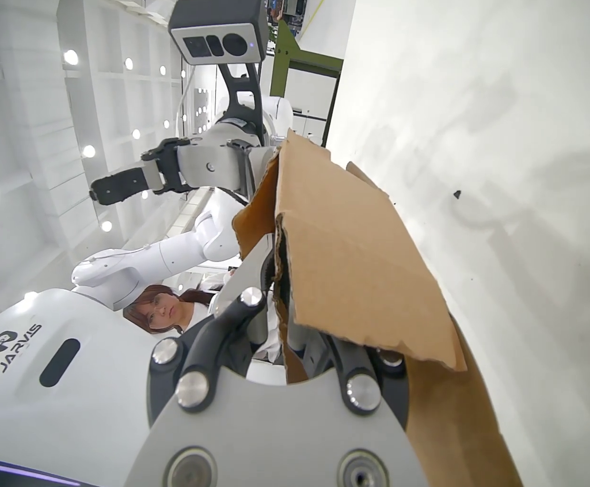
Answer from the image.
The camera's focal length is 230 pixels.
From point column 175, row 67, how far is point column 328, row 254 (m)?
7.479 m
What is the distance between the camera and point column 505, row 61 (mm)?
About 156 mm from the camera.
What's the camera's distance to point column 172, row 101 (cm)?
Maybe 539.2 cm.
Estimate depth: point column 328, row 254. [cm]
Approximately 8.3 cm.
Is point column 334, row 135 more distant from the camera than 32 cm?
yes
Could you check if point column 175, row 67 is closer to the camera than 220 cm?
no
